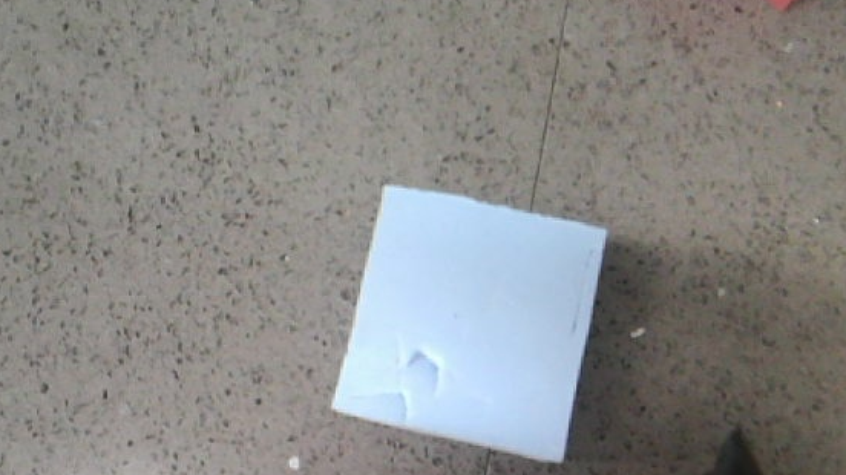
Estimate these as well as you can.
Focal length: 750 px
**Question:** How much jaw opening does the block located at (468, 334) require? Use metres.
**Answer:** 0.059

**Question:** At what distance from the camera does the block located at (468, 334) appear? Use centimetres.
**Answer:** 19.3

